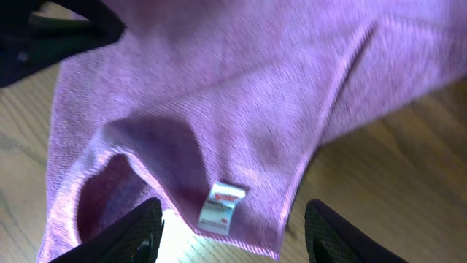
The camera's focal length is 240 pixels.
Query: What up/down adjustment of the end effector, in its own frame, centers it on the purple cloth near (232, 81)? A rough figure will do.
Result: 4 cm up.
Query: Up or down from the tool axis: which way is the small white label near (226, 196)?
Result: Down.
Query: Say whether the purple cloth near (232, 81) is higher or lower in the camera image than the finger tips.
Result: Higher.
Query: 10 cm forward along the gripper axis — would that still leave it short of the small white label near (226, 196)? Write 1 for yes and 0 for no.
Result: 0
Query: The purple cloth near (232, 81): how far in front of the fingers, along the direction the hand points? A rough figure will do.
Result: Approximately 8 cm.
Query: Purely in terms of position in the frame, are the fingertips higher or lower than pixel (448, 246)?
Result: Higher.
